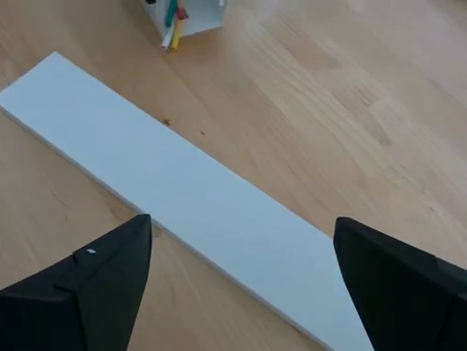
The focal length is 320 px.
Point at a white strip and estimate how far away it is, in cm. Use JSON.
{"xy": [265, 247], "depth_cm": 18.0}
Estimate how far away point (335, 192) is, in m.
0.200
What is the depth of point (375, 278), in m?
0.082
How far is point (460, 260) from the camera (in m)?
0.188
